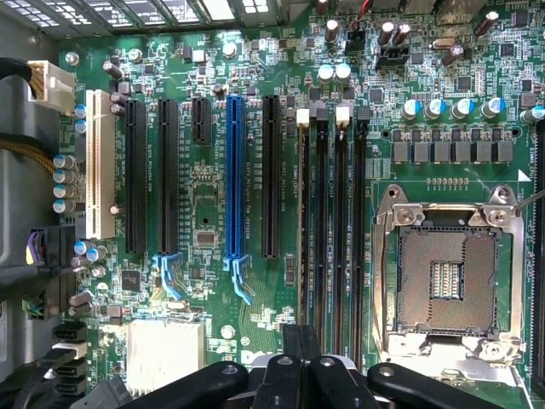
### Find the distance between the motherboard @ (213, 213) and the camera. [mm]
~199 mm

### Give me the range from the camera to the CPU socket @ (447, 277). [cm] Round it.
~18 cm

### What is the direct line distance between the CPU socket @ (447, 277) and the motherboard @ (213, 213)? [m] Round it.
~0.14 m

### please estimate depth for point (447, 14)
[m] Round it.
~0.17 m

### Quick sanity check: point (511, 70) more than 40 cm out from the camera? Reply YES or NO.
NO

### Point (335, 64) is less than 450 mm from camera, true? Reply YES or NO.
YES

